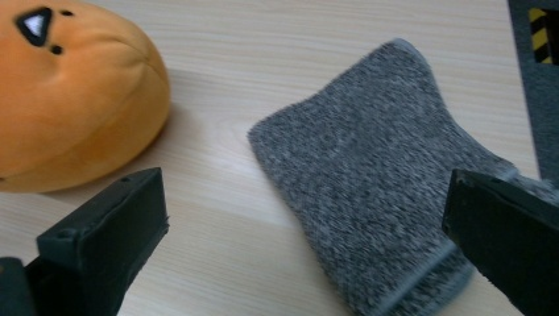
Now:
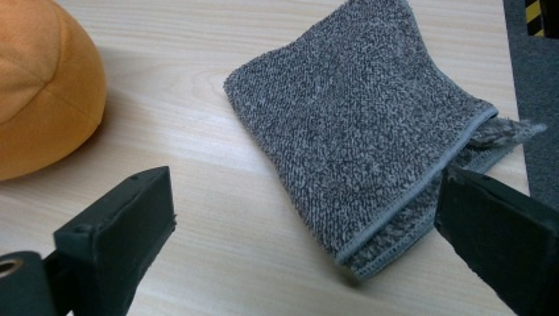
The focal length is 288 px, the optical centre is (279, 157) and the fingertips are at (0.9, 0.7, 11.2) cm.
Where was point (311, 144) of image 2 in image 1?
[336, 201]
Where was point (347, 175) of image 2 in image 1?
[372, 236]
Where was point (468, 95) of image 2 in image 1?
[488, 152]
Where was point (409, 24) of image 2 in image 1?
[428, 81]
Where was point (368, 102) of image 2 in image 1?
[391, 162]
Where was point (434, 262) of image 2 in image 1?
out of view
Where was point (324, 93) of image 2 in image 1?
[346, 146]
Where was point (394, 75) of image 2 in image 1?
[416, 136]
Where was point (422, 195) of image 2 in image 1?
[447, 259]
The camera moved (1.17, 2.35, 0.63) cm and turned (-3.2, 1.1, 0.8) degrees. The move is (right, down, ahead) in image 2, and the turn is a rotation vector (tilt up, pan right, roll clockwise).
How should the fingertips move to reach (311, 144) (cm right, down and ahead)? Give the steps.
Same point in image 1: (336, 201)
Lens distortion: small
With the camera's turn undone = (336, 201) rotated by (3.2, -1.1, -0.8) degrees = (330, 184)
Disparity in y = 184 − 144 = 40 px
Pixels from centre = 184 − 157 = 27 px
Depth = (focal length × move down − pixels from centre × move ahead) ÷ disparity = (288 × 2.35 − 27 × 0.63) ÷ 40 = (676.8 − 17.01) ÷ 40 = 659.79 ÷ 40 = 16.5 cm
Right of the camera = (x − centre x) × depth ÷ focal length = (311 − 279) × 16.5 ÷ 288 = 1.8 cm
Down from the camera = (y − centre y) × depth ÷ focal length = (144 − 157) × 16.5 ÷ 288 = -0.7 cm
From the fingertips = (right, down, depth) − fingertips = (1.8, -0.7, 16.5) − (0.9, 0.7, 11.2) = (0.9, -1.4, 5.3) cm
Would the fingertips close on that exact spot? no
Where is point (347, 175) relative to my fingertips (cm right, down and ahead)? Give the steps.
Same point in image 1: (372, 236)
Lens distortion: small
With the camera's turn undone = (372, 236) rotated by (3.2, -1.1, -0.8) degrees = (366, 217)
Disparity in y = 217 − 175 = 42 px
Pixels from centre = 217 − 157 = 60 px
Depth = (focal length × move down − pixels from centre × move ahead) ÷ disparity = (288 × 2.35 − 60 × 0.63) ÷ 42 = (676.8 − 37.8) ÷ 42 = 639 ÷ 42 = 15.2 cm
Right of the camera = (x − centre x) × depth ÷ focal length = (347 − 279) × 15.2 ÷ 288 = 3.6 cm
Down from the camera = (y − centre y) × depth ÷ focal length = (175 − 157) × 15.2 ÷ 288 = 0.9 cm
From the fingertips = (right, down, depth) − fingertips = (3.6, 0.9, 15.2) − (0.9, 0.7, 11.2) = (2.7, 0.2, 4.0) cm
Would the fingertips close on that exact spot? no
